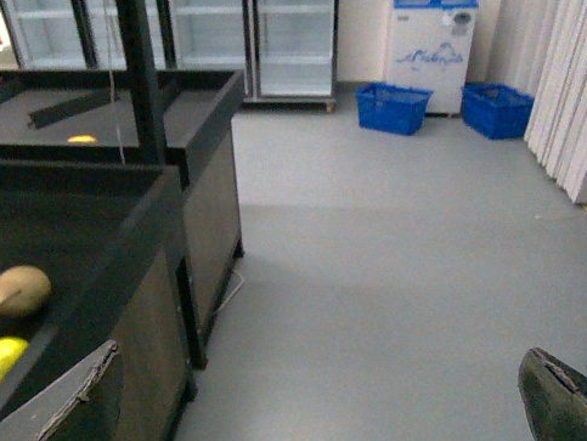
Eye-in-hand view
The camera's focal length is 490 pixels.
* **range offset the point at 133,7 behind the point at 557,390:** 85 centimeters
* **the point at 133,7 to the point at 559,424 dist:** 103 centimeters
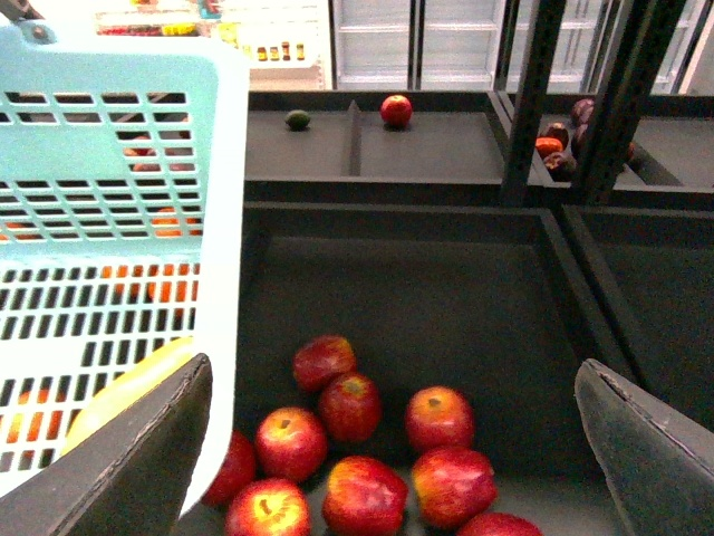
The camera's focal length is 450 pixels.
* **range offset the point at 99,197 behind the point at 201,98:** 6 centimeters
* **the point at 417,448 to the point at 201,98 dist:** 42 centimeters
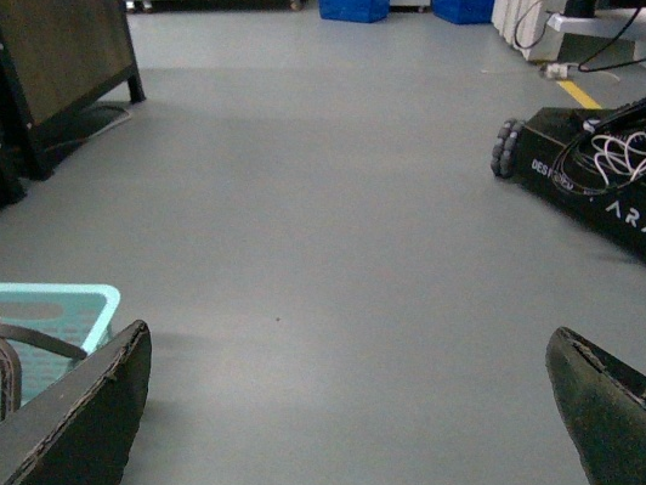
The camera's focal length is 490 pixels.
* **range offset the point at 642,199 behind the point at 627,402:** 85 centimeters
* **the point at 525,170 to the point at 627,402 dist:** 121 centimeters
